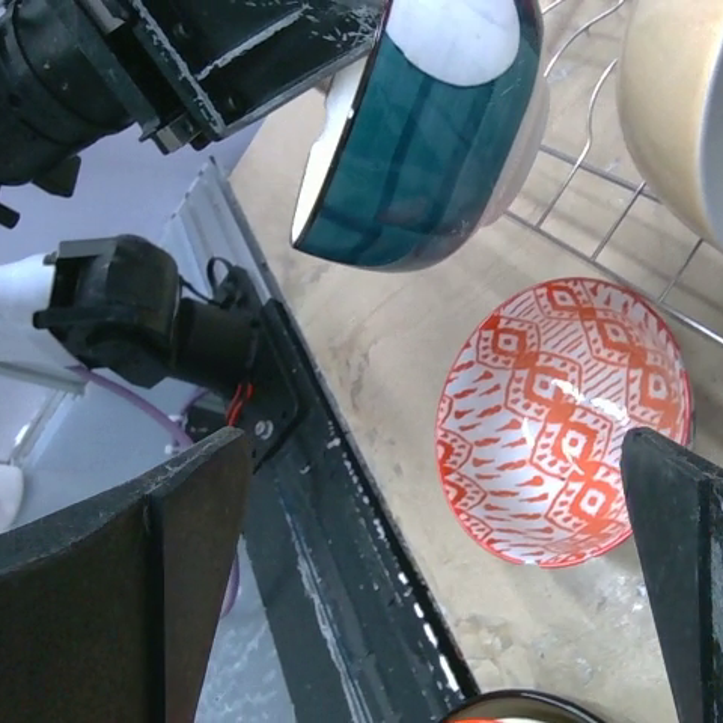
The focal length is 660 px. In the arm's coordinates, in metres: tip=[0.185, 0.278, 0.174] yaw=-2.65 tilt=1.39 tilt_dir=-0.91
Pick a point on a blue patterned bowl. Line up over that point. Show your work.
Blue patterned bowl: pixel (424, 151)
Where the gripper would land: (721, 536)
Gap right in the picture ≈ 0.002 m
Gap up in the picture ≈ 0.080 m
Picture right, in the arm's axes = (cos(yaw), sin(yaw)) = (cos(-2.65), sin(-2.65)) = (-0.882, -0.472)
Picture up, in the arm's axes = (-sin(yaw), cos(yaw)) = (0.472, -0.882)
Move = gap right · picture right + gap up · picture up = 0.002 · (-0.882, -0.472) + 0.080 · (0.472, -0.882) = (0.036, -0.072) m
New position = tip + move = (0.185, 0.278) + (0.036, -0.072) = (0.221, 0.206) m
Distance to move = √(0.036² + (-0.072)²) = 0.080 m
Lined up already (within 0.02 m)? 0.080 ≥ 0.02, so no
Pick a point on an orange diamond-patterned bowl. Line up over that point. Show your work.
Orange diamond-patterned bowl: pixel (565, 377)
Where the gripper would land: (721, 536)
Gap right in the picture ≈ -0.053 m
Gap up in the picture ≈ 0.079 m
Picture right, in the arm's axes = (cos(yaw), sin(yaw)) = (cos(-2.65), sin(-2.65)) = (-0.882, -0.472)
Picture up, in the arm's axes = (-sin(yaw), cos(yaw)) = (0.472, -0.882)
Move = gap right · picture right + gap up · picture up = -0.053 · (-0.882, -0.472) + 0.079 · (0.472, -0.882) = (0.084, -0.045) m
New position = tip + move = (0.185, 0.278) + (0.084, -0.045) = (0.269, 0.233) m
Distance to move = √(0.084² + (-0.045)²) = 0.095 m
Lined up already (within 0.02 m)? 0.095 ≥ 0.02, so no
